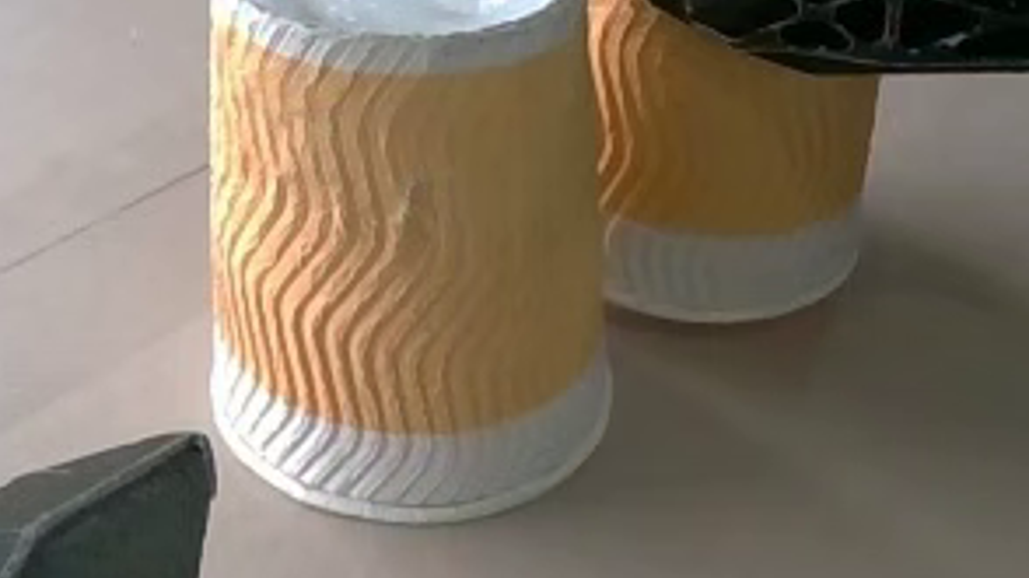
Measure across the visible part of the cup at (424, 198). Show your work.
True size ≈ 6.1 cm
Endpoints: (215, 202), (593, 196)
Size in the image = √((593 − 215)² + (202 − 196)²) = 378 px
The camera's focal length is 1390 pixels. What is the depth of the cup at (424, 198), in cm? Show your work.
Distance = focal length × true size ÷ size in the image = 1390 × 6.1 ÷ 378 = 22.4 cm
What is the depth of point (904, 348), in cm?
27.5
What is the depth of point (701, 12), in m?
0.228
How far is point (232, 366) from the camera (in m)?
0.241
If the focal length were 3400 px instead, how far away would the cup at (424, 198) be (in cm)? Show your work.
Distance = focal length × true size ÷ size in the image = 3400 × 6.1 ÷ 378 = 54.9 cm
